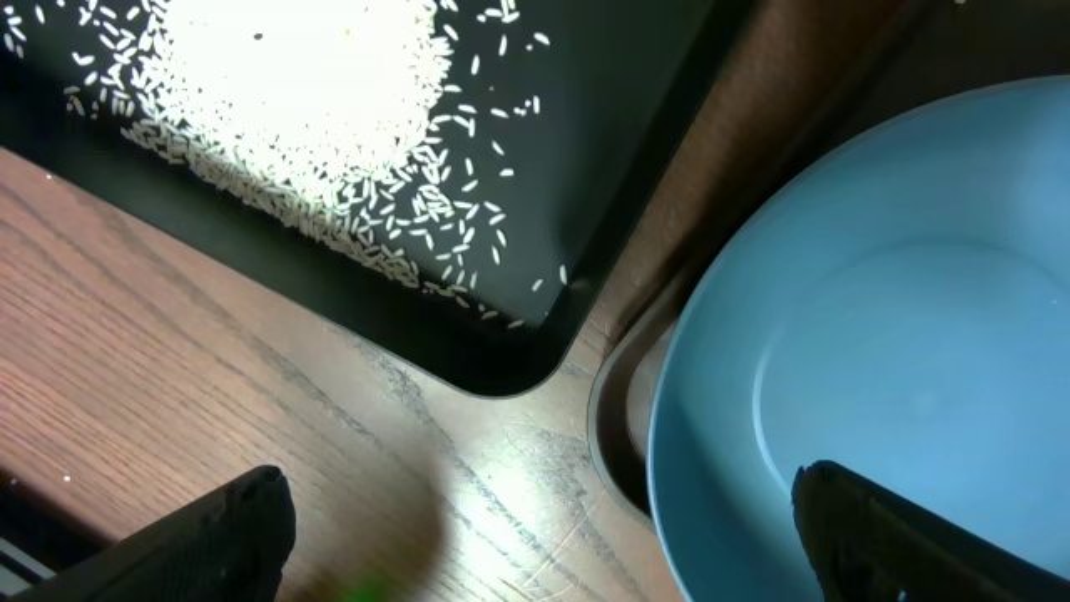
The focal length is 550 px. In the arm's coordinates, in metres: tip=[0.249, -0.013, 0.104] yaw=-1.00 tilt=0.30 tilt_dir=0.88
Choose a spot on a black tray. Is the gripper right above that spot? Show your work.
Black tray: at (622, 74)
Going straight down, the gripper lands at: (558, 365)
Gap right in the picture ~ 0.019 m
Gap up in the picture ~ 0.094 m
Picture right, in the arm's axes = (cos(yaw), sin(yaw)) = (cos(-1.00), sin(-1.00)) = (0.540, -0.841)
Picture up, in the arm's axes = (-sin(yaw), cos(yaw)) = (0.841, 0.540)
Move = gap right * picture right + gap up * picture up = 0.019 * (0.540, -0.841) + 0.094 * (0.841, 0.540) = (0.089, 0.035) m
Target = tip + move = (0.249, -0.013) + (0.089, 0.035) = (0.338, 0.022) m
Length of the move = sqrt(0.089**2 + 0.035**2) = 0.096 m
Lined up (within 0.02 m)? 0.096 >= 0.02, so no
